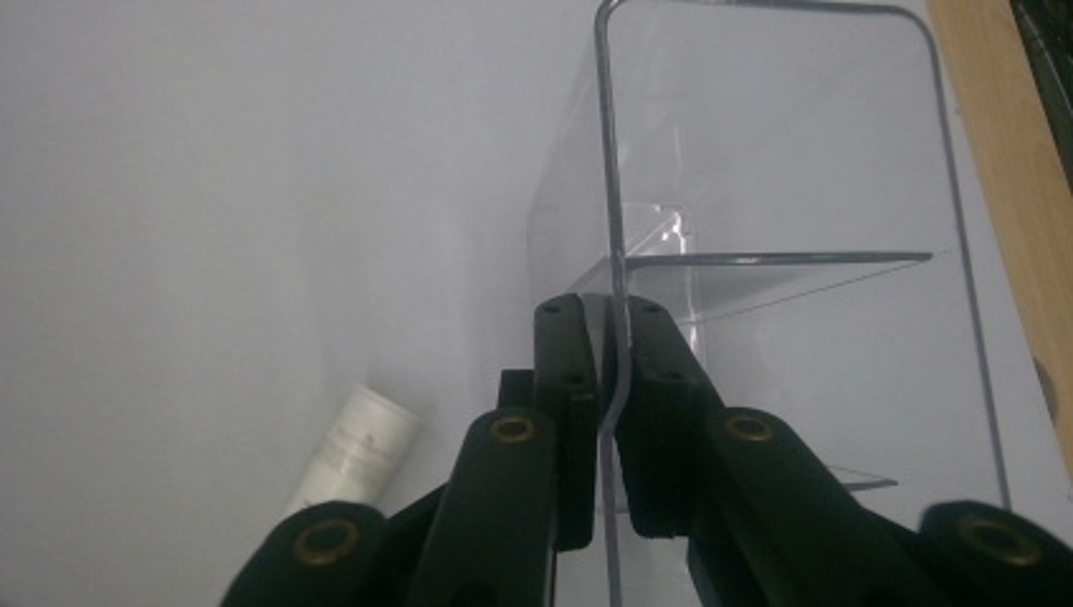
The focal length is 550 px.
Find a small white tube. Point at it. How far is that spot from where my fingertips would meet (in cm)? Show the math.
Where the fingertips would meet: pixel (580, 335), depth ≈ 11.2 cm
Small white tube: pixel (373, 428), depth ≈ 16.7 cm
Forward = object depth - fingertip depth = 16.7 - 11.2 = 5.5 cm
Right of the fingertips ≈ -5.8 cm
Down from the fingertips ≈ 3.2 cm
Distance = √(forward² + right² + down²) = √(5.5² + (-5.8)² + 3.2²) = 8.6 cm
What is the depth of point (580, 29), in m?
0.246
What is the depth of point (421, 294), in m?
0.204
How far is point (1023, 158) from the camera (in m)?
0.325
